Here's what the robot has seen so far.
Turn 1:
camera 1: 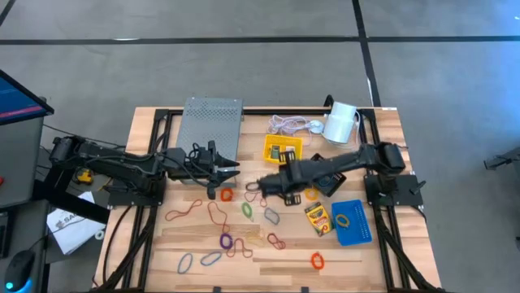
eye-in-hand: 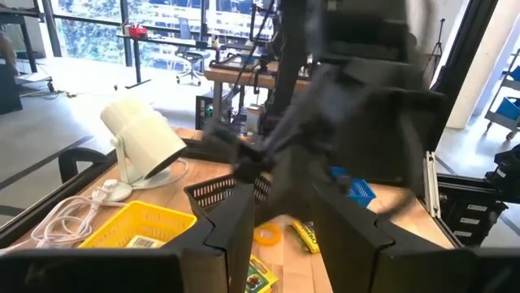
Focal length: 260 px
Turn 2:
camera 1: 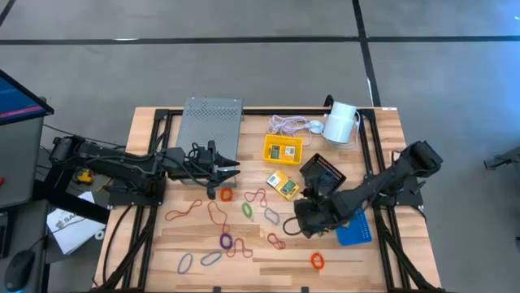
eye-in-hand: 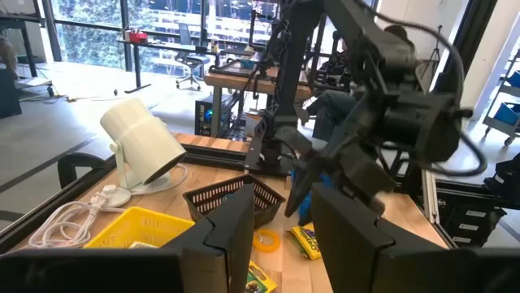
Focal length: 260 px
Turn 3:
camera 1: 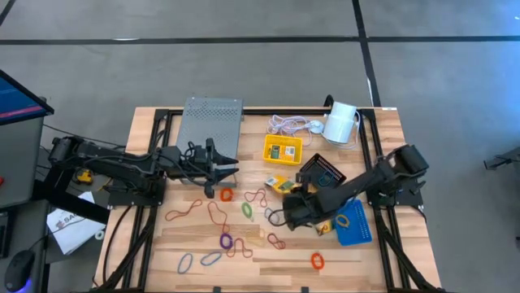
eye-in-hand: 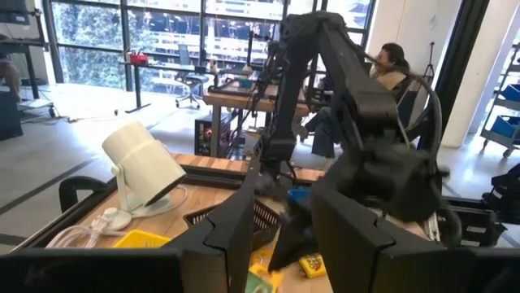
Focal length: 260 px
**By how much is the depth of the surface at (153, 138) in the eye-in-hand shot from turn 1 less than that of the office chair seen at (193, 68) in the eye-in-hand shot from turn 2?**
362.2 centimetres.

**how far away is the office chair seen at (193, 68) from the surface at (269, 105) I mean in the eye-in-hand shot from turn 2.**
378.8 centimetres.

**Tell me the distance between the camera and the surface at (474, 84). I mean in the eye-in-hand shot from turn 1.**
335.1 centimetres.

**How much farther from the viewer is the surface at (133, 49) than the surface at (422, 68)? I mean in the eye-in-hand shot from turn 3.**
54.6 centimetres.

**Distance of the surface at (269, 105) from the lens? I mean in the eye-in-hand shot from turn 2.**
68.4 centimetres.

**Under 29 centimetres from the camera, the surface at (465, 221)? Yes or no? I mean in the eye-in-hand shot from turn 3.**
No.

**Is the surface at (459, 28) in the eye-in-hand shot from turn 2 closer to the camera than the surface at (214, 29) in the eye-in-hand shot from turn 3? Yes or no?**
Yes.

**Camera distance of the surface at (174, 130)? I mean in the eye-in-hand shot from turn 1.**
83.4 centimetres.

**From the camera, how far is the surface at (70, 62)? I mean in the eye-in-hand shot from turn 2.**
436.2 centimetres.

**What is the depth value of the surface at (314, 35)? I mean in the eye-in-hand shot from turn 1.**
21.1 centimetres.

